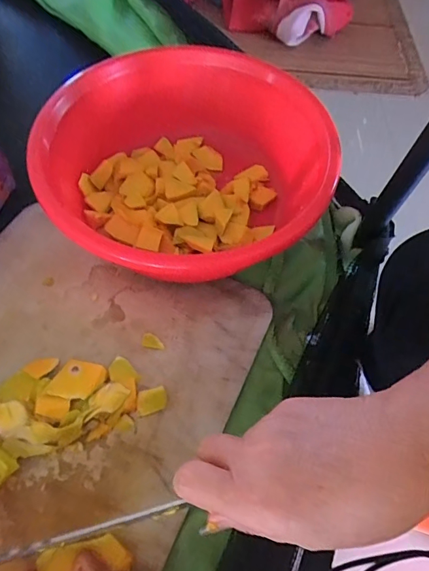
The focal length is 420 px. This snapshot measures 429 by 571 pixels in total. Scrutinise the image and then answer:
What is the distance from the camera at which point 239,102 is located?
51.6 cm

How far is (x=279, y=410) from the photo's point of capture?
25.6cm

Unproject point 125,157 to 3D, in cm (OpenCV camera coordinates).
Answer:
(-10.9, -15.7, 52.0)

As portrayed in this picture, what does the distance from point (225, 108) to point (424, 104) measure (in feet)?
2.935

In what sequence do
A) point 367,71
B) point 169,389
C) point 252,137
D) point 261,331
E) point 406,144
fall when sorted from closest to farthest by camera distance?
point 169,389, point 261,331, point 252,137, point 367,71, point 406,144

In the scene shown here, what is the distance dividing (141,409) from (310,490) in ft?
0.705

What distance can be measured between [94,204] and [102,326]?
0.150 meters

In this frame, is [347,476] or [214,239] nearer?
[347,476]

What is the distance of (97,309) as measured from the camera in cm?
44.1

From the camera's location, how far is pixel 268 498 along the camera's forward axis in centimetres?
21.5

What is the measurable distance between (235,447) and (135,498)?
0.539ft

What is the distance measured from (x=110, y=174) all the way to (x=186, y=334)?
219mm

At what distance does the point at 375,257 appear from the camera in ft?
1.581

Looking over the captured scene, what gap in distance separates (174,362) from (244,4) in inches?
45.74

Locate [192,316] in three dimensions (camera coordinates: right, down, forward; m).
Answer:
(-0.023, 0.033, 0.448)

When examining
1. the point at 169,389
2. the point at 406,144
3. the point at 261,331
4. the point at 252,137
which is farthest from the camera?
the point at 406,144

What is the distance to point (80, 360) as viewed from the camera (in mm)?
410

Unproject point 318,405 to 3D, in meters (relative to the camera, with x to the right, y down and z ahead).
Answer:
(0.062, 0.072, 0.253)

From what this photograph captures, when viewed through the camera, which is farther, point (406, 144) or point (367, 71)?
point (406, 144)

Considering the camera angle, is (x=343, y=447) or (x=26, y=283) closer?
(x=343, y=447)

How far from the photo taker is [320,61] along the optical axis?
1133 millimetres

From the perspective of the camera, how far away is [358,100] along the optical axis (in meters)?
1.116

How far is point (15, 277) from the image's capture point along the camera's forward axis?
0.456 metres
